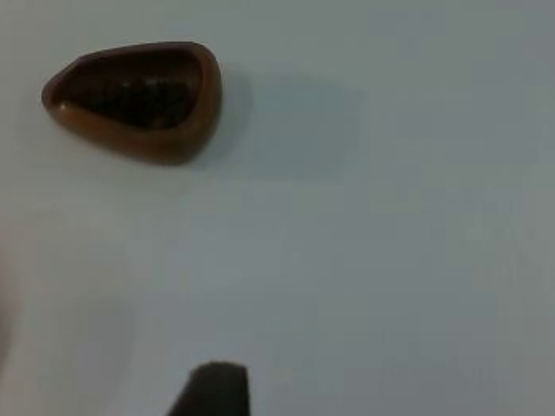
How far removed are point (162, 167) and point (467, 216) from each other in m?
0.158

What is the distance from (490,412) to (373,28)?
0.803ft

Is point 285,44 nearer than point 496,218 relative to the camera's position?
No

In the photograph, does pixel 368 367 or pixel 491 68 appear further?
pixel 491 68

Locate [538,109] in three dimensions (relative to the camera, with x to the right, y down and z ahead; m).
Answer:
(0.139, -0.053, 0.519)

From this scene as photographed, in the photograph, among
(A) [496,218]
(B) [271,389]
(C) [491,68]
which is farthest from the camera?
(C) [491,68]

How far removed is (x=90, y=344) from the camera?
0.444 metres

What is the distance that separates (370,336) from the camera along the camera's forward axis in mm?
440

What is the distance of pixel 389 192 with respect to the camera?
48.9cm

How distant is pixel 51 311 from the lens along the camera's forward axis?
45.6 centimetres

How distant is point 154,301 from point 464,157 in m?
0.175

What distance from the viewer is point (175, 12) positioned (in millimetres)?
580

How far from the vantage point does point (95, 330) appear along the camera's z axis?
44.9 centimetres

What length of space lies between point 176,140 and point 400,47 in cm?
14.9

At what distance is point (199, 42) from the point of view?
56.3cm

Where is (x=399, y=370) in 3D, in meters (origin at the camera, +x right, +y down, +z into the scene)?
(0.053, 0.071, 0.429)

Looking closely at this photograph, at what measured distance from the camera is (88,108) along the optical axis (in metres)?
0.512

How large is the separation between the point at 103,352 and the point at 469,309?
0.166 meters

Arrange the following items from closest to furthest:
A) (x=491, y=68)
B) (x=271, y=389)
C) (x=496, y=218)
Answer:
(x=271, y=389) → (x=496, y=218) → (x=491, y=68)

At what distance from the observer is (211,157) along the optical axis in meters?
0.509

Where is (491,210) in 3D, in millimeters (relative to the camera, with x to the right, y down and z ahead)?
(106, 1, 480)

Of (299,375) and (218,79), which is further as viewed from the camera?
(218,79)

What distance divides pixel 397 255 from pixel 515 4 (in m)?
0.196
